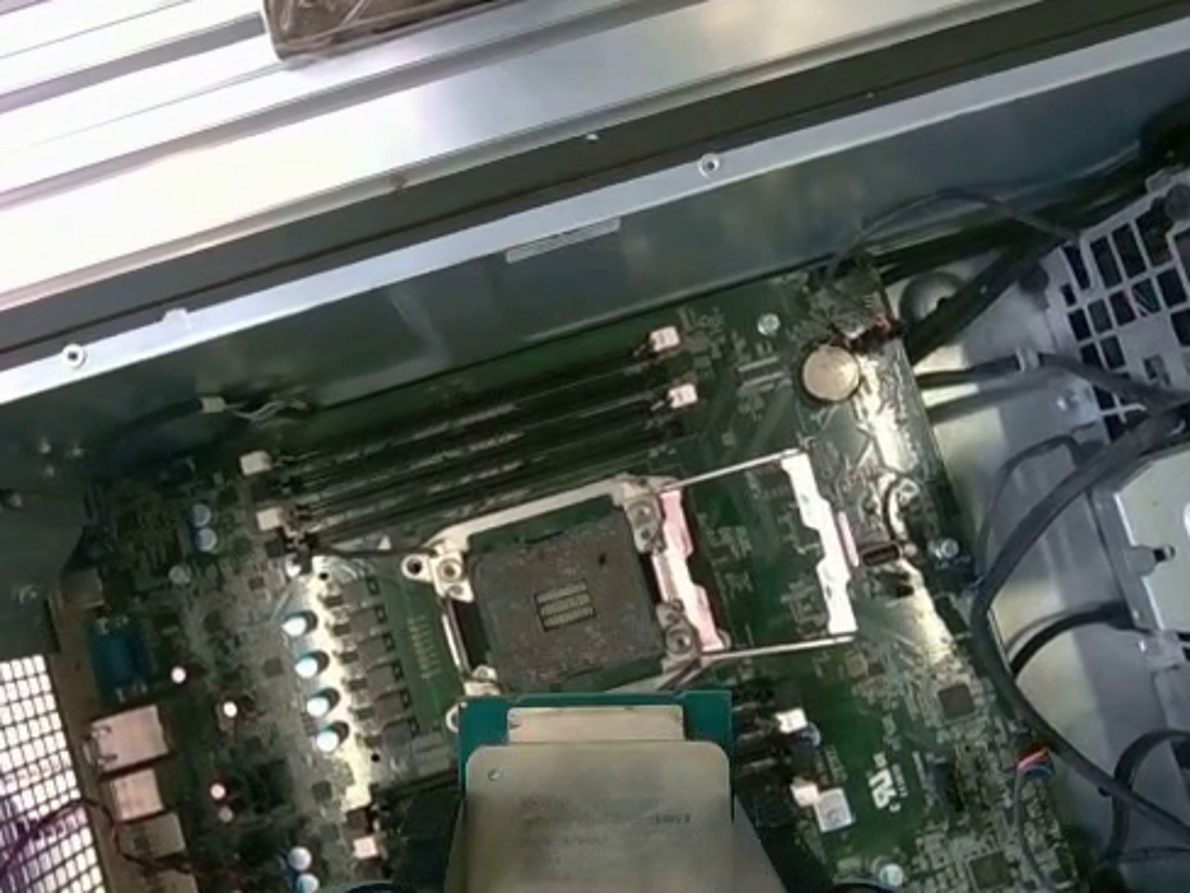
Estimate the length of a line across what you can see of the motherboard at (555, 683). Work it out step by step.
True size: about 29.9 cm
Opposite edges: (105, 793), (965, 584)
Apparent size = sqrt((965 - 105)^2 + (793 - 584)^2) = 885 px
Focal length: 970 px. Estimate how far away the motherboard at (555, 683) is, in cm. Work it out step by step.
Depth = focal length * true size / apparent size = 970 * 29.9 / 885 = 32.8 cm
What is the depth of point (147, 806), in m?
0.311
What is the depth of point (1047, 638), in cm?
33.8
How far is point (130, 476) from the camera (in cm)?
34.8
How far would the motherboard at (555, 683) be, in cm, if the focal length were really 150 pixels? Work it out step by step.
Depth = focal length * true size / apparent size = 150 * 29.9 / 885 = 5.1 cm
